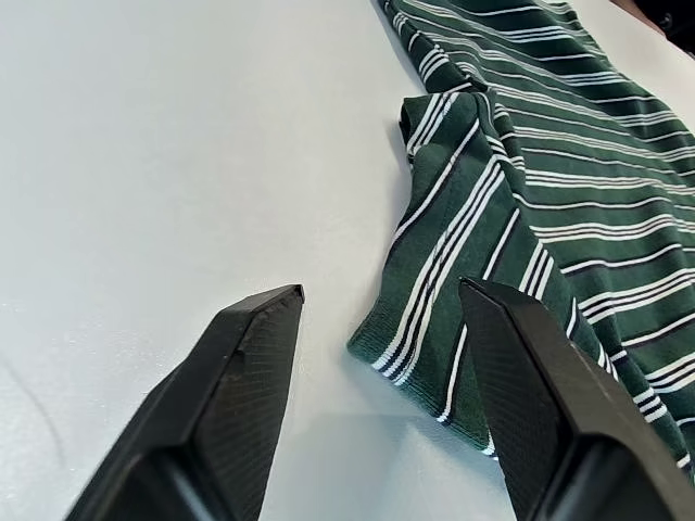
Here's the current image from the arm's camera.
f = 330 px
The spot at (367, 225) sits 6 in from the camera.
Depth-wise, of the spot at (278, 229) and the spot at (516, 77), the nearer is the spot at (278, 229).
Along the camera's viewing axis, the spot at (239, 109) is 6 in out.
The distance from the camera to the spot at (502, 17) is 11 in.
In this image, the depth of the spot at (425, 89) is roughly 8 in.
